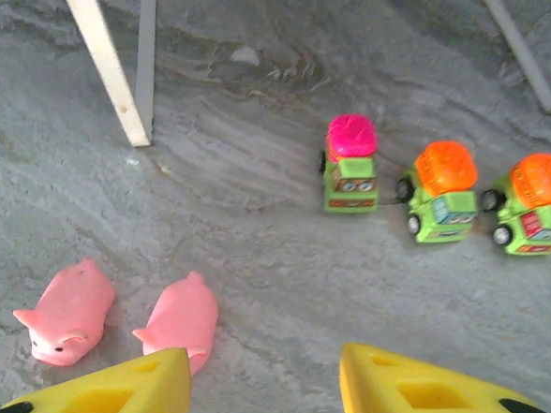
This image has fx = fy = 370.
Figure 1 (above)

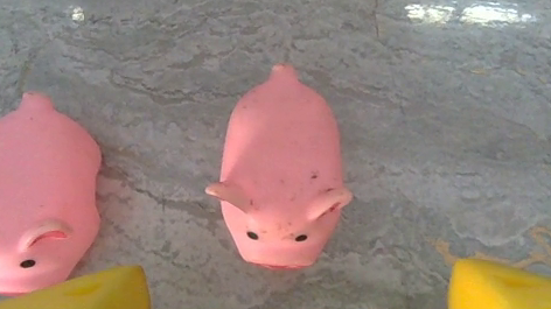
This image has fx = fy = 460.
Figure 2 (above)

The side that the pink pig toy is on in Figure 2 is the left.
